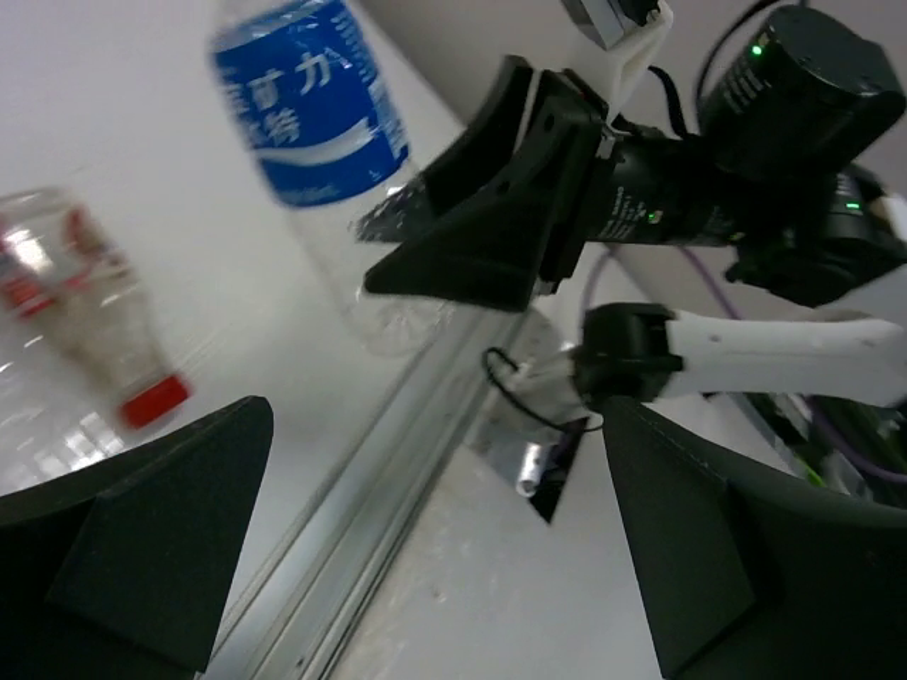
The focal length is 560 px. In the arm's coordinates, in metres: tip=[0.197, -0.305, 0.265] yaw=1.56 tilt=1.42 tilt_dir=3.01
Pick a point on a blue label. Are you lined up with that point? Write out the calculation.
Blue label: pixel (303, 85)
Spot straight below the gripper: (183, 543)
Offset right in the image ≈ -0.044 m (measured in the arm's xy plane; from this camera angle, the point appears right of the landing spot)
Offset up in the image ≈ 0.123 m
Image right, in the arm's axes = (cos(yaw), sin(yaw)) = (cos(1.56), sin(1.56)) = (0.011, 1.000)
Image up, in the arm's axes = (-sin(yaw), cos(yaw)) = (-1.000, 0.011)
Move = offset right × image right + offset up × image up = -0.044 × (0.011, 1.000) + 0.123 × (-1.000, 0.011) = (-0.123, -0.043) m
Goal = tip + move = (0.197, -0.305) + (-0.123, -0.043) = (0.074, -0.348) m
Length of the move = √((-0.123)² + (-0.043)²) = 0.130 m
Lined up (within 0.02 m)? 0.130 ≥ 0.02, so no
